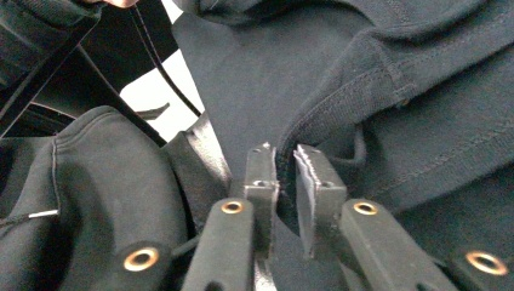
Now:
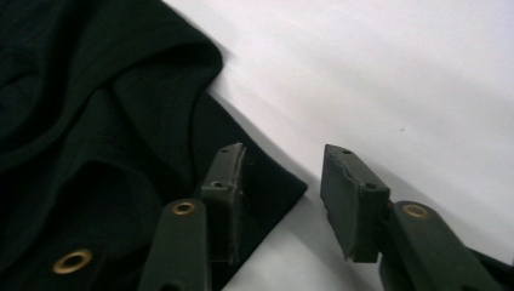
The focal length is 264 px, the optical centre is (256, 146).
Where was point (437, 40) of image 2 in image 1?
out of view
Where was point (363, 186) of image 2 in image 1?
on the gripper
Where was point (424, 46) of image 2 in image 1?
out of view
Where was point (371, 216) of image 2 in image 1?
on the gripper
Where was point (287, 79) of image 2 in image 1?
out of view
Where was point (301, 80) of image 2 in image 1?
out of view
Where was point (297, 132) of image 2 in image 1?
out of view
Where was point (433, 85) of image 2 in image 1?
out of view
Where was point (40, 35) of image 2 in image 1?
out of view
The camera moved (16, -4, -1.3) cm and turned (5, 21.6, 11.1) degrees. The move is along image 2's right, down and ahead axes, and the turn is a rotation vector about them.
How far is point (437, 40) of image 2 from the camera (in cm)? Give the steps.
In image 1: out of view, so can't triangulate
Estimated depth ≈ 13.0 cm
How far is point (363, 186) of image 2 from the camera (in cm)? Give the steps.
In image 1: it moves with the camera, so can't triangulate
Estimated depth ≈ 7.1 cm
